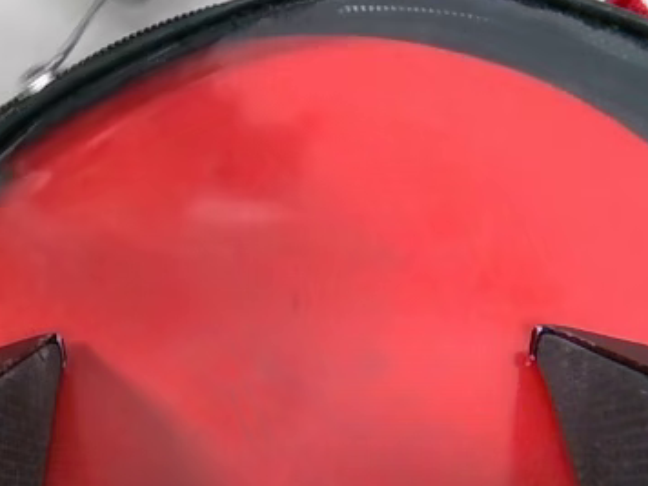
The camera is separated from the paddle near (341, 277) by 11.2 cm.
The z-distance from the camera to point (101, 315) is 10.7 cm.
Looking through the camera, point (19, 379) is about 8.1 cm away.
Looking through the camera, point (99, 406) is about 10.0 cm away.
Of the pair point (554, 337) and point (601, 99), the one farther out is point (601, 99).
Point (190, 122) is at a depth of 12.6 cm.
Point (579, 364) has a depth from the camera of 9.6 cm.
